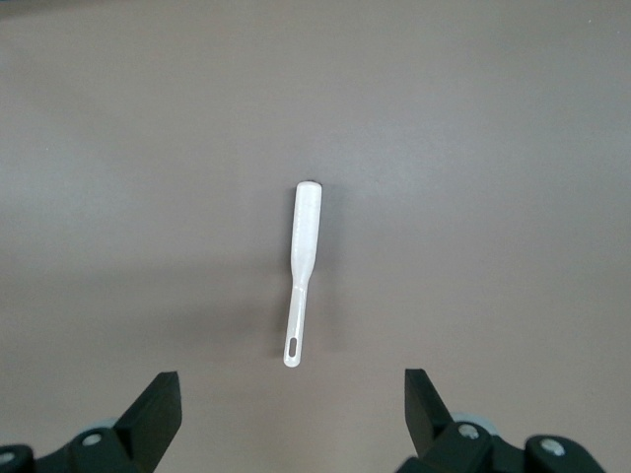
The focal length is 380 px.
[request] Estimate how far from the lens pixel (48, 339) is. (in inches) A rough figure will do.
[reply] 25 in
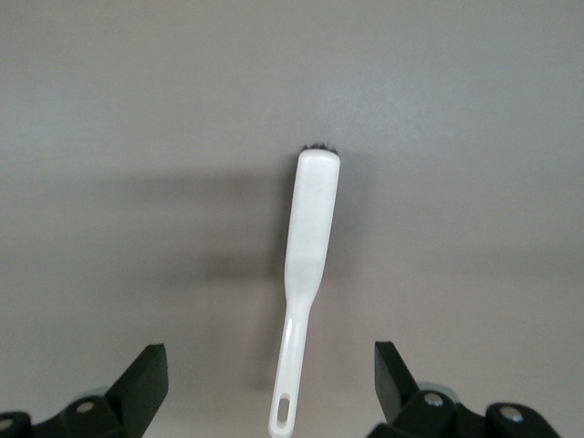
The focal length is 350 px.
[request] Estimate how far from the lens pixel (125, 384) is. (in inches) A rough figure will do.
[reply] 5 in
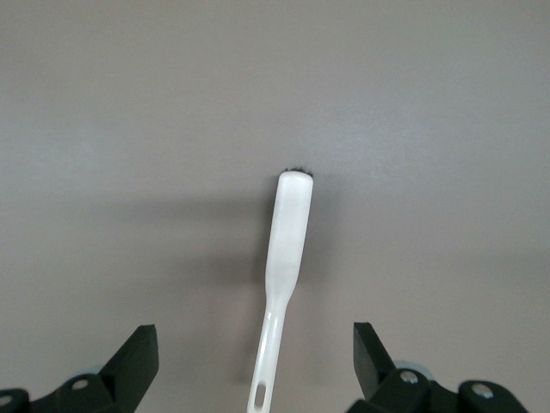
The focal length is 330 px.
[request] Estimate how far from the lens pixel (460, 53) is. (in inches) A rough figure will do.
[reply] 15 in
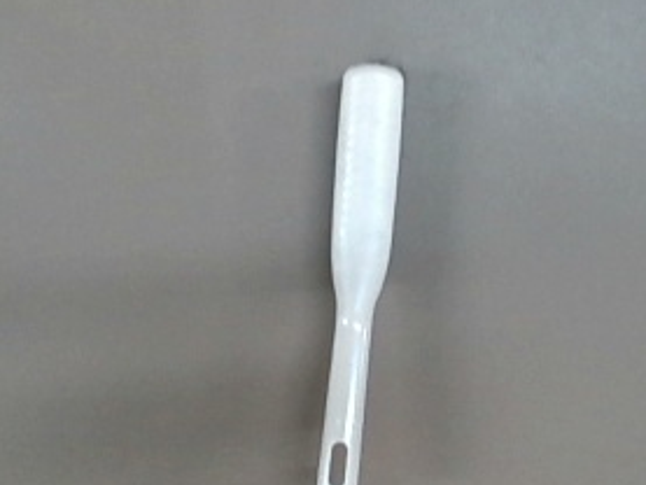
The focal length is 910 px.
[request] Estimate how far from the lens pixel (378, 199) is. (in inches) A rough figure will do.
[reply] 22 in
